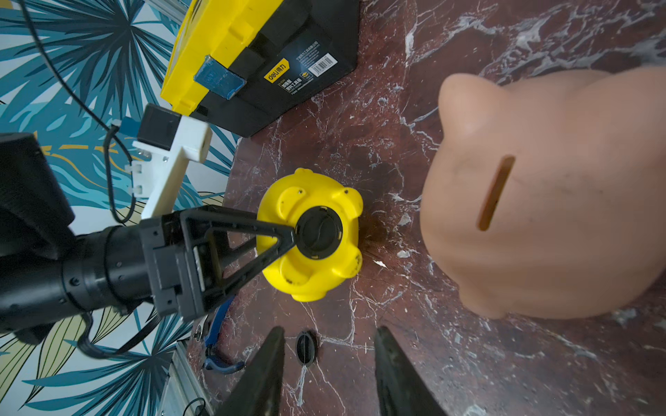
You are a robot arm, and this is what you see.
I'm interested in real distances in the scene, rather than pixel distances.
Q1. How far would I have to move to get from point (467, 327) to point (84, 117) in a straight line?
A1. Measured in 3D, the distance from point (467, 327) to point (84, 117) is 70.3 centimeters.

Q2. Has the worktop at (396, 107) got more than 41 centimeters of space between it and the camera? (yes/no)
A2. No.

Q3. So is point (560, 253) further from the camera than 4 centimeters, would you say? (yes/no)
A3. Yes.

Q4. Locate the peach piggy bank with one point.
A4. (559, 197)

